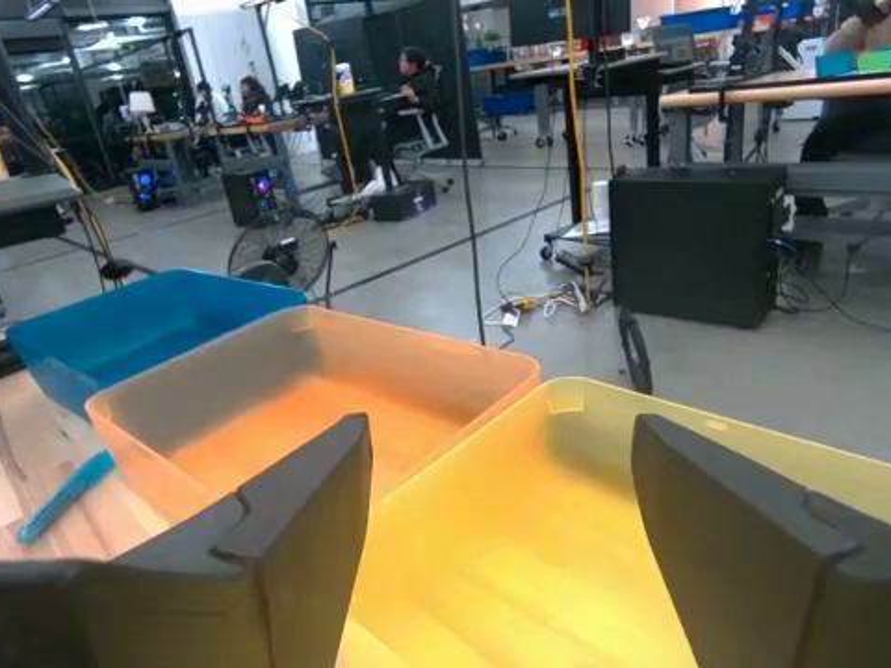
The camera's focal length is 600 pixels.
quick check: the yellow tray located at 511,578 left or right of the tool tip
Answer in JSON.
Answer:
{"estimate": "right"}
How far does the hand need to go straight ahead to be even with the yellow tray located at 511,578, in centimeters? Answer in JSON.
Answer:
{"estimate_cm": 14.1}
